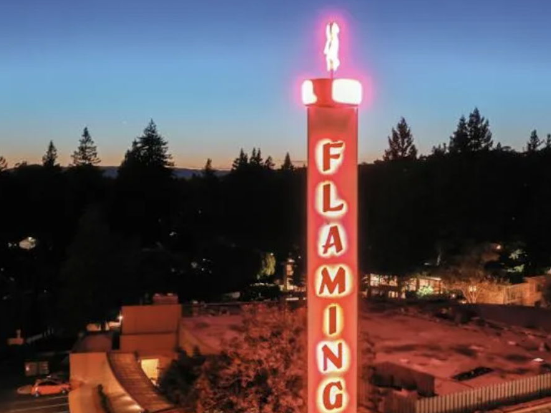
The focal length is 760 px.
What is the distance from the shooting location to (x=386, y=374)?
30600 millimetres

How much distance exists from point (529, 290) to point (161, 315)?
41.4 meters

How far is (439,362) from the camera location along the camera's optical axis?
35.1 m

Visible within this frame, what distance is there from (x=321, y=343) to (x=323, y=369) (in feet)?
2.55

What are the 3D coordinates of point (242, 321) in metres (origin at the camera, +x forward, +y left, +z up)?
(30.07, 1.28, -4.57)

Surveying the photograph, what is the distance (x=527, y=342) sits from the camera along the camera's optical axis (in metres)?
38.3

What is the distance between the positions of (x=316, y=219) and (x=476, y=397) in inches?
443

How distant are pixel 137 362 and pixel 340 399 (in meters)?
27.5

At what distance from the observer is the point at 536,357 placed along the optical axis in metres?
35.2

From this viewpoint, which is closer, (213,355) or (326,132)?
(326,132)

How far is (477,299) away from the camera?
72.7 m

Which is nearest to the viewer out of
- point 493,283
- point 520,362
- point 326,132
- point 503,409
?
point 326,132

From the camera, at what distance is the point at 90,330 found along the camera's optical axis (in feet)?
199

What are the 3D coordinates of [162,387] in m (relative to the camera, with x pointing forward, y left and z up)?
(38.17, 5.62, -9.04)

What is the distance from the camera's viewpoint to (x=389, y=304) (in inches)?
2052

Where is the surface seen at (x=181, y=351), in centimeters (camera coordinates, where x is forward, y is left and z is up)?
(3986, 485, -755)

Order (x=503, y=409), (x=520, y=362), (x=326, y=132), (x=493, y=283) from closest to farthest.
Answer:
(x=326, y=132) < (x=503, y=409) < (x=520, y=362) < (x=493, y=283)

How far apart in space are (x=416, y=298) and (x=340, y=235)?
50834mm

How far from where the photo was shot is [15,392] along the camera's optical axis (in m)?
47.4

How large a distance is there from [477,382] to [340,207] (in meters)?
14.4

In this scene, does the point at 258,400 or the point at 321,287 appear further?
the point at 258,400

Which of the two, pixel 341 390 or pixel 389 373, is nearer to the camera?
pixel 341 390

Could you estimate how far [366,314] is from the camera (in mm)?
48021
